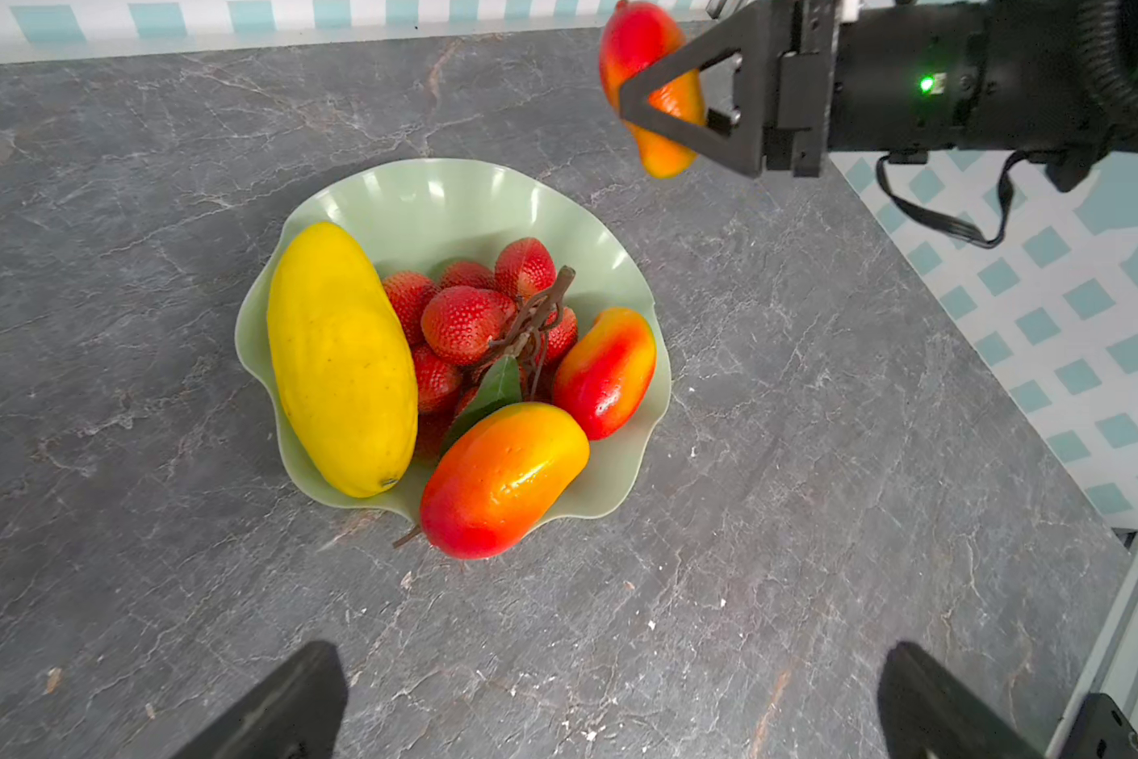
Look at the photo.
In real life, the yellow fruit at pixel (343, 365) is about 11 cm long.
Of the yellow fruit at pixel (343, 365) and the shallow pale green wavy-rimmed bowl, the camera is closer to the yellow fruit.
